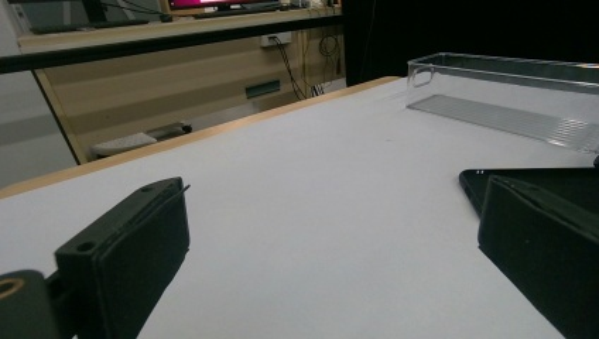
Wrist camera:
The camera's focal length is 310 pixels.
Of point <153, 115> and point <503, 134>, which one is farther from the camera?
Answer:
Point <153, 115>.
Distance from camera to point <242, 102>: does it exceed 80 cm?
Answer:
Yep.
What's the distance to point <579, 89> from the camera position in cm?
Answer:
Around 32.6 cm.
Say the depth of point <401, 100>. (Unit: cm)
Answer:
Around 54.0 cm.
So how far away from us is point <205, 250> in this picture in cm?
Answer:
Around 24.6 cm.
